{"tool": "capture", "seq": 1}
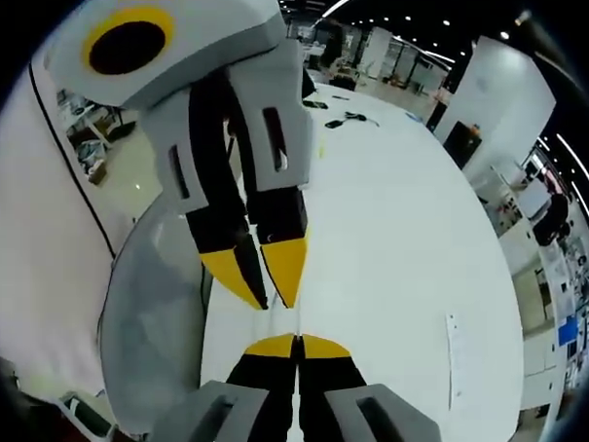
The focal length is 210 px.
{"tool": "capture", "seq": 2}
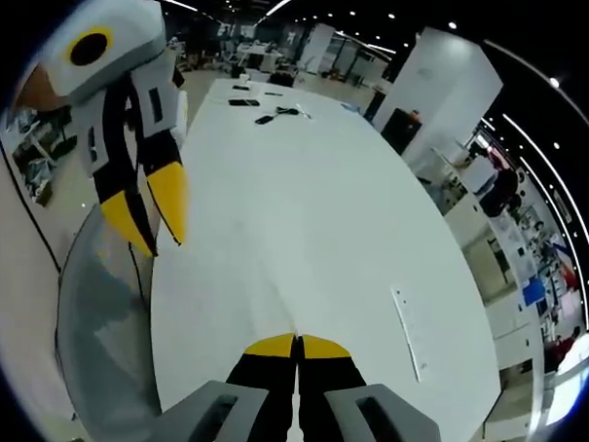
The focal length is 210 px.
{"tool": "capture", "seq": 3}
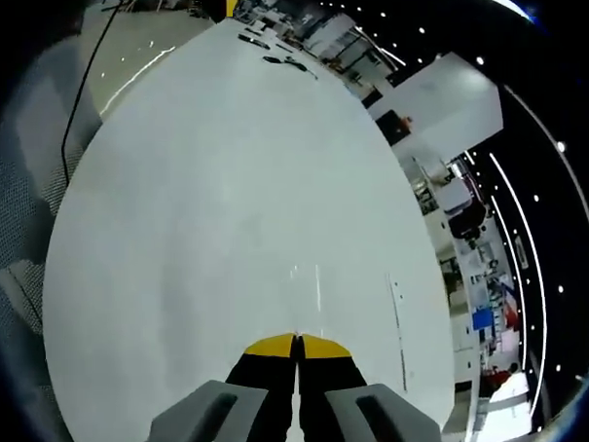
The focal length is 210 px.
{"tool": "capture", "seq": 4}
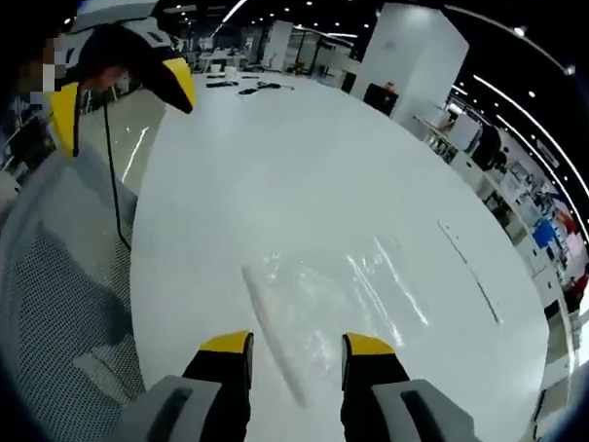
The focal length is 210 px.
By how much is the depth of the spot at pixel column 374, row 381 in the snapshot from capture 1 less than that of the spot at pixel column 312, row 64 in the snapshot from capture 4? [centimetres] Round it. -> 466
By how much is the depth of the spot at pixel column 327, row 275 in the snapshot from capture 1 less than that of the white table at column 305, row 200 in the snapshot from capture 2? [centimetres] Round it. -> 18
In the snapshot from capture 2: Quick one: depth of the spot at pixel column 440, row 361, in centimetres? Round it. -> 38
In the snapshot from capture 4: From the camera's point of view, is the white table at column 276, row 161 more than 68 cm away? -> nope
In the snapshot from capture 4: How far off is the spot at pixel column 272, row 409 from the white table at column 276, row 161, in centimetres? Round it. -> 40
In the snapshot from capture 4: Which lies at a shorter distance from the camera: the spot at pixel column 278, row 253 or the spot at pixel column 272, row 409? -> spot at pixel column 272, row 409
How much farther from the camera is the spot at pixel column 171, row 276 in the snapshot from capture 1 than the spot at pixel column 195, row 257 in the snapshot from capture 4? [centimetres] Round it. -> 10
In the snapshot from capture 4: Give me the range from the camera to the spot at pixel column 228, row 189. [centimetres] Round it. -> 31
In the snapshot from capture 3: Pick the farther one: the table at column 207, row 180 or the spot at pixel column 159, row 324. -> table at column 207, row 180
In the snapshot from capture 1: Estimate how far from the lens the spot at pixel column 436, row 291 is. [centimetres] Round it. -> 43
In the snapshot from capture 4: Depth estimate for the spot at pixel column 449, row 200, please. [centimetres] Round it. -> 51
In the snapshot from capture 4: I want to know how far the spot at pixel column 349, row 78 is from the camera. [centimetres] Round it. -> 278
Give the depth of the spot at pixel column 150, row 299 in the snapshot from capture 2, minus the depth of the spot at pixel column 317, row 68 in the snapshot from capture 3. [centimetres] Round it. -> -78
